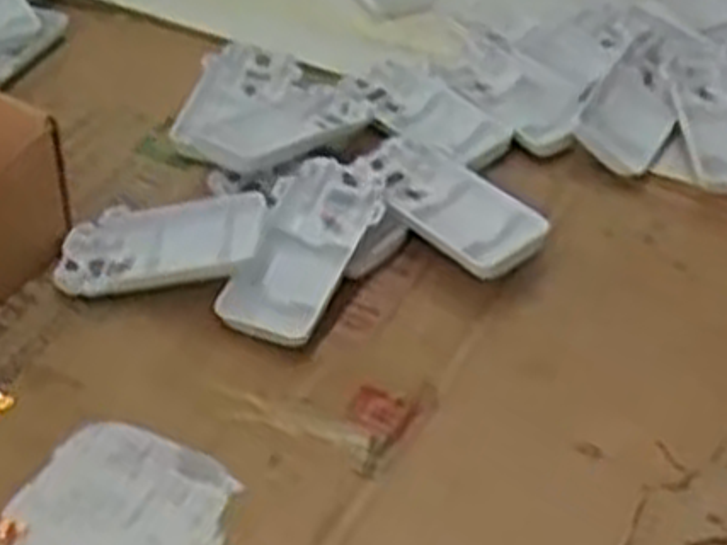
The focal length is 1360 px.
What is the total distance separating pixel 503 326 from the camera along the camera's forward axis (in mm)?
596

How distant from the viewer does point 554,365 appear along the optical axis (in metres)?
0.579

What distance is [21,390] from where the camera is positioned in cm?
55.8

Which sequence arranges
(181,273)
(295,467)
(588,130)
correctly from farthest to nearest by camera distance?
1. (588,130)
2. (181,273)
3. (295,467)

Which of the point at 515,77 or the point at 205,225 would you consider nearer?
the point at 205,225

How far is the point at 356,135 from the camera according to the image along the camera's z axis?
69.4cm

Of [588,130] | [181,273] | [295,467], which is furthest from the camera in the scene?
[588,130]

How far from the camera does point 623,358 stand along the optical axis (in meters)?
0.585

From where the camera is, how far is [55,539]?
49.7cm

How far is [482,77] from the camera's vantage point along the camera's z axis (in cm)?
72.1

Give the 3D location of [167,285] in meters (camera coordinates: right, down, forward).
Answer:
(-0.085, 0.006, 0.587)

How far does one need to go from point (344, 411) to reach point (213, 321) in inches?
2.82

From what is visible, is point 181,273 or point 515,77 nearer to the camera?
point 181,273

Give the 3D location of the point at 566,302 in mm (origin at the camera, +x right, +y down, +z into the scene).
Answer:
(90, 13, 607)

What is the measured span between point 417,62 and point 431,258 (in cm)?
15.0

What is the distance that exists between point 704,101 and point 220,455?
32.0cm

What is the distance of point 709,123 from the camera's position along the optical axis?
682 millimetres

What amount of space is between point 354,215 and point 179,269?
8.5cm

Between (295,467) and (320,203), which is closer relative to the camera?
(295,467)

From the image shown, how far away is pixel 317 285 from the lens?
584 millimetres

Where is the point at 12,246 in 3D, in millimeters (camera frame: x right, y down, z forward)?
(-154, -12, 598)

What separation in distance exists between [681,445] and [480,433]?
0.081 m

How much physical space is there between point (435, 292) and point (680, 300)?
11.1cm
